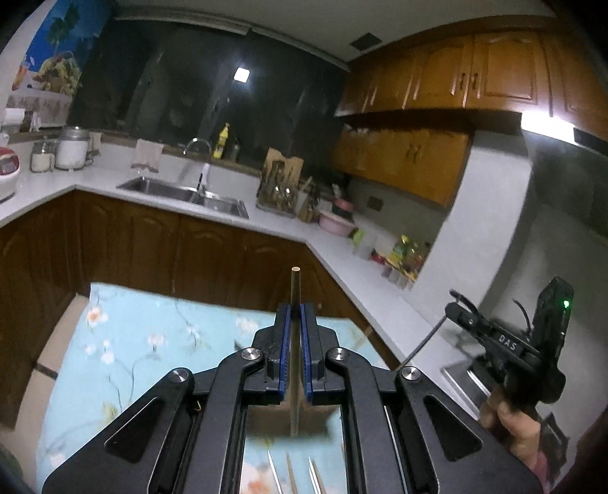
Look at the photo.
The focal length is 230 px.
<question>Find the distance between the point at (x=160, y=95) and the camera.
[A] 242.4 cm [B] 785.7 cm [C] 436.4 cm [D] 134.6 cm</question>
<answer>D</answer>
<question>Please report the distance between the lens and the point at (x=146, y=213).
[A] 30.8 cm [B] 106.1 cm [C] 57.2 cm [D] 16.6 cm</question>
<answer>B</answer>
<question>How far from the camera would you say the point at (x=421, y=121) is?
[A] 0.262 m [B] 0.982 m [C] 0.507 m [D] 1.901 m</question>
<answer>B</answer>
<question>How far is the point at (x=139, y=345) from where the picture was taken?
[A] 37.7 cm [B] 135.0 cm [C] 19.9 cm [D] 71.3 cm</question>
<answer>A</answer>
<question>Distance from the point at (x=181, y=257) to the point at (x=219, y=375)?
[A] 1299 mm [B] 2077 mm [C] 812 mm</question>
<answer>A</answer>
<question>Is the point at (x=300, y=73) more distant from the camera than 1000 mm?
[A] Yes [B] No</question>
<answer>A</answer>
